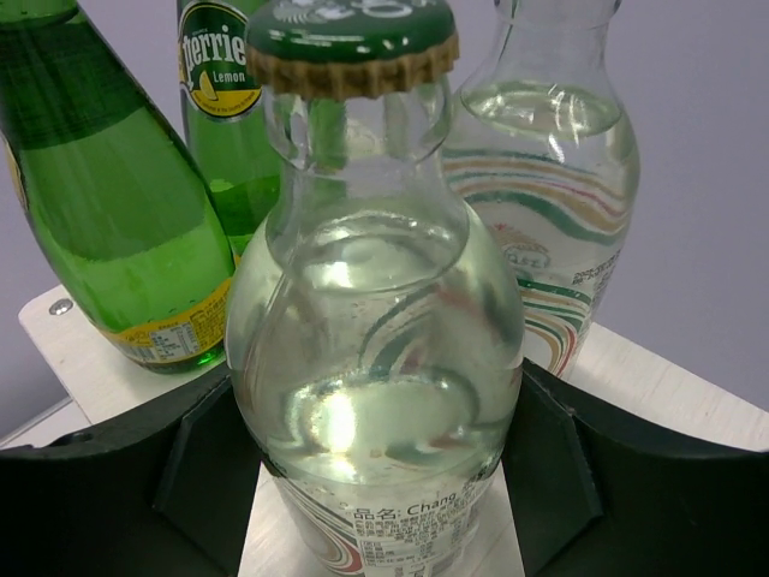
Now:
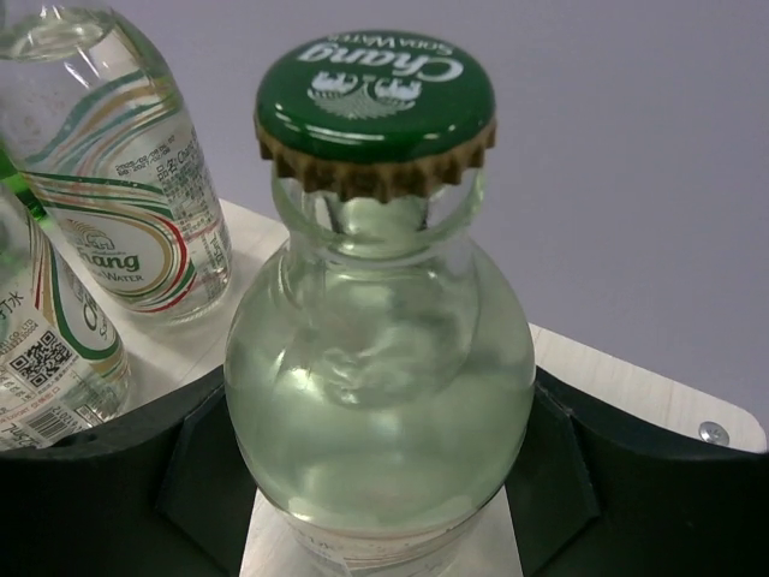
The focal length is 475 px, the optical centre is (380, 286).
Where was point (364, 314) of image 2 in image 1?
moved
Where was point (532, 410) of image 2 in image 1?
on the gripper
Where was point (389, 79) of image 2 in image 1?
moved
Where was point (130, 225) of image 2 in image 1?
[540, 337]
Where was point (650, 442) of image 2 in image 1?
on the gripper
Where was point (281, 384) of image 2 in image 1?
moved
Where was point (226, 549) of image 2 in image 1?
on the gripper
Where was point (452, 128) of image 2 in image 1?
moved
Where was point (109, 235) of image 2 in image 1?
hidden
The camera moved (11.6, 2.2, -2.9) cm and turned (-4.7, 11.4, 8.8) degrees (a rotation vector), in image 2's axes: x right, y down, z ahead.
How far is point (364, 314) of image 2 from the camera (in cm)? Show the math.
In image 1: it moved, so can't triangulate
Estimated depth ≈ 7.7 cm
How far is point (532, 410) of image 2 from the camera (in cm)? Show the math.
In image 1: it moves with the camera, so can't triangulate
Estimated depth ≈ 9.9 cm
